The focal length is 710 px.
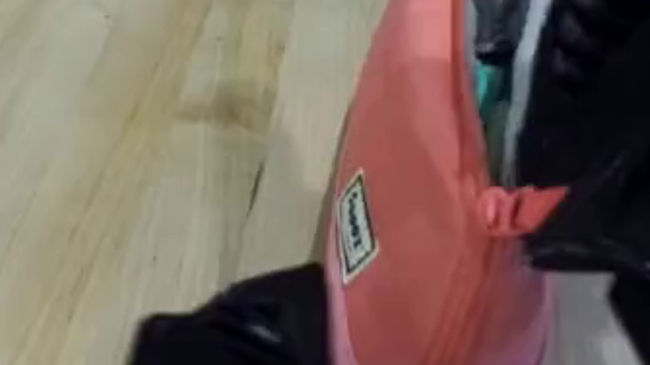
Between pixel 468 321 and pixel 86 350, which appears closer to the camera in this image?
pixel 468 321

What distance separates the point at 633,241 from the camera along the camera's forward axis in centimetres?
15.2

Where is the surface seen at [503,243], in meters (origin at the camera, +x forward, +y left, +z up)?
(0.184, -0.047, -0.016)

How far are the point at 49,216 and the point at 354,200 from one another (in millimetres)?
145

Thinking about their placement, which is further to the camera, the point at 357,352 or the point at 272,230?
the point at 272,230

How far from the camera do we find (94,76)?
1.156 ft

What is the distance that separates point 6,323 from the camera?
0.263 meters

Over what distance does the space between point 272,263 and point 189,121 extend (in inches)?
3.51

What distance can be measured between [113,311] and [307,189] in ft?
0.335

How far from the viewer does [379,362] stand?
21.0cm

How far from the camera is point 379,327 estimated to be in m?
0.209

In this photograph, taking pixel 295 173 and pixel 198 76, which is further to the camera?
pixel 198 76

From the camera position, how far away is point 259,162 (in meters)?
0.330

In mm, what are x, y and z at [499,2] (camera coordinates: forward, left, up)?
(349, -84, 86)

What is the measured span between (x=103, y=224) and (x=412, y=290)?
5.77 inches

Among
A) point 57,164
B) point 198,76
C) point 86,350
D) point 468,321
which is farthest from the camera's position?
point 198,76

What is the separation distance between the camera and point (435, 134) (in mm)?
207

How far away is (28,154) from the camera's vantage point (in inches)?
12.43

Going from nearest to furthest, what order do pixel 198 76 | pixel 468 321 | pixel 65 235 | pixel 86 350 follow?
1. pixel 468 321
2. pixel 86 350
3. pixel 65 235
4. pixel 198 76

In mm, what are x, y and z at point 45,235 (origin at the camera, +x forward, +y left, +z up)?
(290, 116, -22)

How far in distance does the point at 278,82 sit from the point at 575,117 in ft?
0.731

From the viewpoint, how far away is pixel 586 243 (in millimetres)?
148

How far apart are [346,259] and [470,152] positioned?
5.0 centimetres
